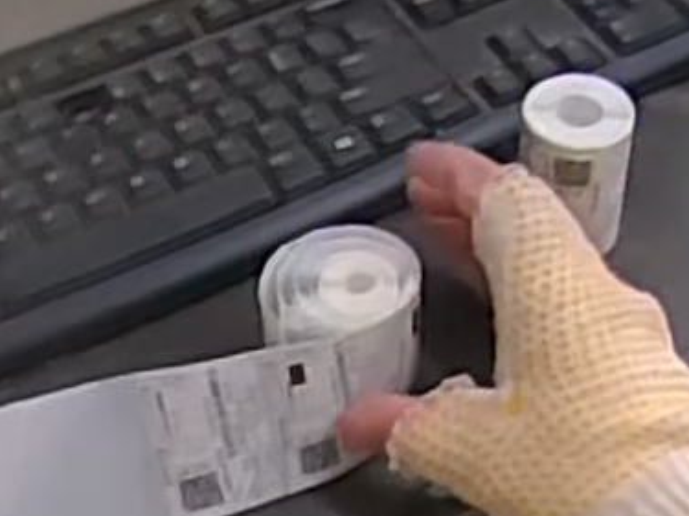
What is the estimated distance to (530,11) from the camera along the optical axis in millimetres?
630

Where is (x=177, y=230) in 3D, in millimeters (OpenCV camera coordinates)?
(-64, -10, 556)

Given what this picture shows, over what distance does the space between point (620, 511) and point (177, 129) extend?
251mm

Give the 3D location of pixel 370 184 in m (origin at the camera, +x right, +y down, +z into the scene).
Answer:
(0.010, -0.028, 0.564)

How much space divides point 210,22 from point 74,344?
0.542 feet

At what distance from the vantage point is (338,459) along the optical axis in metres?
0.498

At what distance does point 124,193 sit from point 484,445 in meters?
0.194

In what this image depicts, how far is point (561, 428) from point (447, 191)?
0.281ft

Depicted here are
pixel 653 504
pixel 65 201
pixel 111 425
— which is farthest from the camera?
pixel 65 201

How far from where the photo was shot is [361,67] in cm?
60.8

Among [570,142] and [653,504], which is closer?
[653,504]

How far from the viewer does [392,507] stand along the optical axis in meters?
0.495

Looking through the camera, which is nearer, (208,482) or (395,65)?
(208,482)

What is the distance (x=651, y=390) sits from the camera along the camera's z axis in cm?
44.1

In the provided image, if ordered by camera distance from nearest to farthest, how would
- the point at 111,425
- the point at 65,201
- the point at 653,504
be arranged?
1. the point at 653,504
2. the point at 111,425
3. the point at 65,201

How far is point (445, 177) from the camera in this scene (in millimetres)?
469

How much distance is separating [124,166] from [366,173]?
9.6cm

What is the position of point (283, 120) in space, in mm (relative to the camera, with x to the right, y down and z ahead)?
(-25, -56, 591)

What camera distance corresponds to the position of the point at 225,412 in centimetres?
47.6

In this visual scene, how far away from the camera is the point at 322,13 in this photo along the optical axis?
63.3 centimetres

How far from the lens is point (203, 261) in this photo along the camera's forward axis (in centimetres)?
54.7

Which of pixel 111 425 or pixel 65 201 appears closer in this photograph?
pixel 111 425
